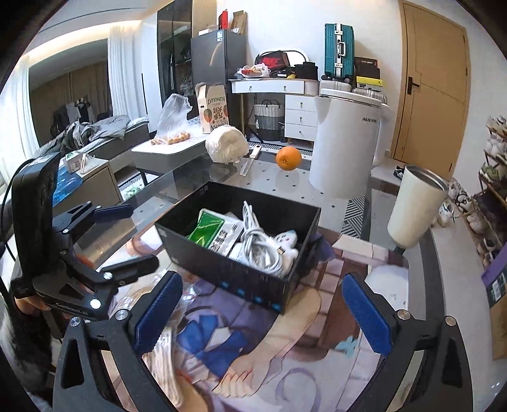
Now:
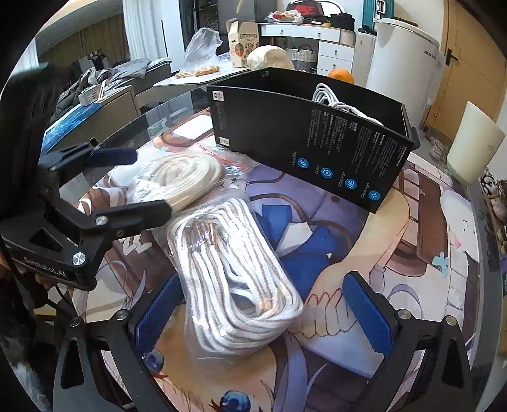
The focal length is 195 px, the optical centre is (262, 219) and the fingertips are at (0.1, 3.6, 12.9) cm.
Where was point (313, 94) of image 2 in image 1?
[242, 210]
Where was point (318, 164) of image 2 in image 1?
[235, 285]
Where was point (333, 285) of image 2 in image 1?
[242, 368]
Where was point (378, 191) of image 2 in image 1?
[278, 304]
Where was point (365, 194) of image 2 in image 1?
[270, 305]
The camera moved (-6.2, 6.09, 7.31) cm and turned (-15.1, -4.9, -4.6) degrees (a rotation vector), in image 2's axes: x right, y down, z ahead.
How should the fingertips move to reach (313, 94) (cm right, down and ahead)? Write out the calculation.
In image 1: (242, 210)
Lens distortion: too large to triangulate
Depth by eye ≈ 19.9 cm
Right of the camera ≈ 6.2 cm
Down from the camera ≈ -15.4 cm
From the fingertips = (right, down, depth) − fingertips = (6.2, -15.4, 19.9) − (0.1, 3.6, 12.9) = (6.1, -19.0, 7.0) cm
If I closed now, would that point be between the fingertips? no
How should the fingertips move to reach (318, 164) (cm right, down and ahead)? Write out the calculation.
In image 1: (235, 285)
Lens distortion: too large to triangulate
Depth by eye ≈ 14.5 cm
Right of the camera ≈ 4.4 cm
Down from the camera ≈ -4.4 cm
From the fingertips = (right, down, depth) − fingertips = (4.4, -4.4, 14.5) − (0.1, 3.6, 12.9) = (4.3, -8.0, 1.6) cm
If I closed now, would that point be between the fingertips? no
